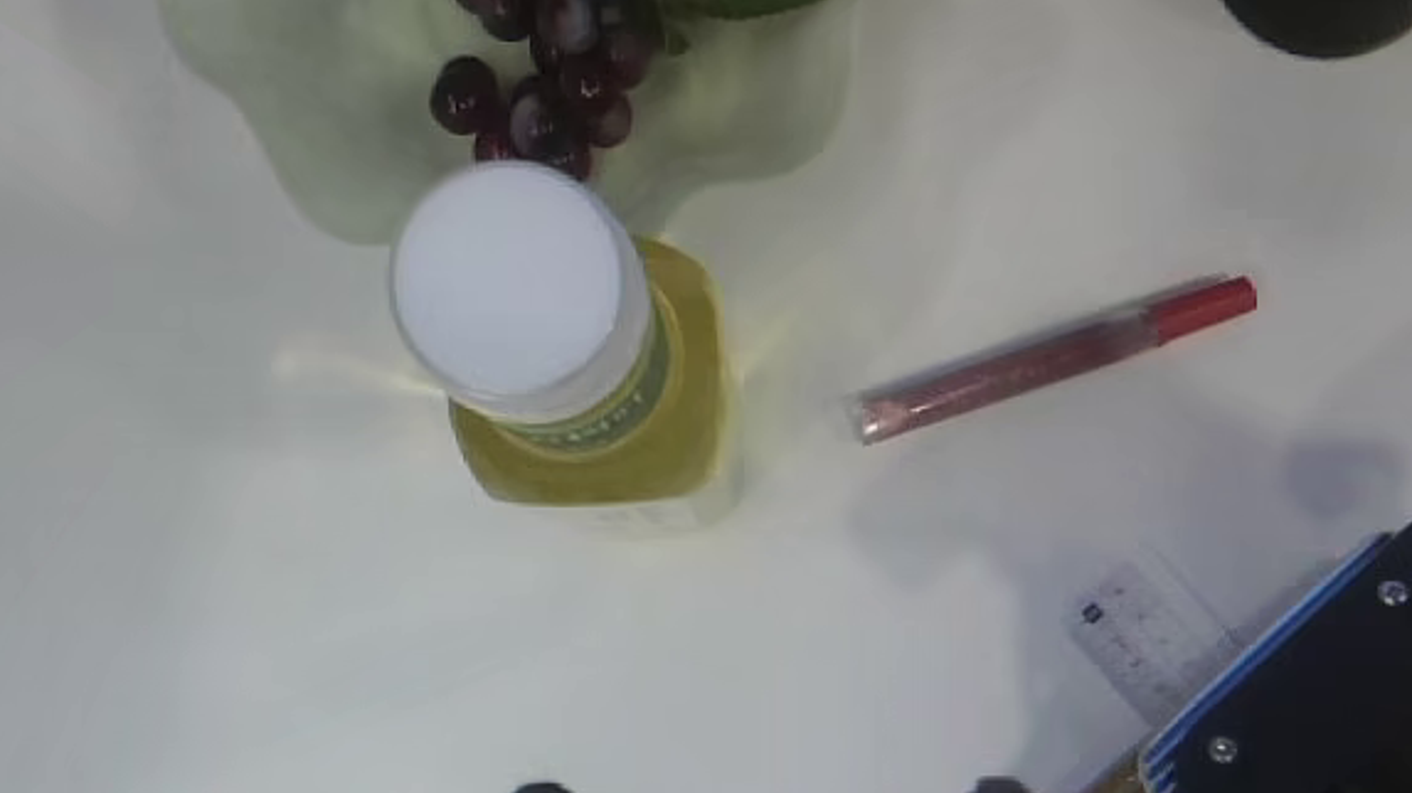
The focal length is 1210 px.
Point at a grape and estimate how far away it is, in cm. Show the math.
Location: (466, 104)
Edge pixels: (430, 107), (495, 85)
Span in pixels = √((495 - 430)² + (107 - 85)²) = 69 px
Actual span ≈ 2.2 cm
Depth = focal length × actual span / span in pixels = 1210 × 2.2 / 69 = 38.6 cm
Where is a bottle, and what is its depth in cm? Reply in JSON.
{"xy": [565, 333], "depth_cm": 19.3}
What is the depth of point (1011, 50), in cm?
40.1
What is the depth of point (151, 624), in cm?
39.7
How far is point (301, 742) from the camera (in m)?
0.394
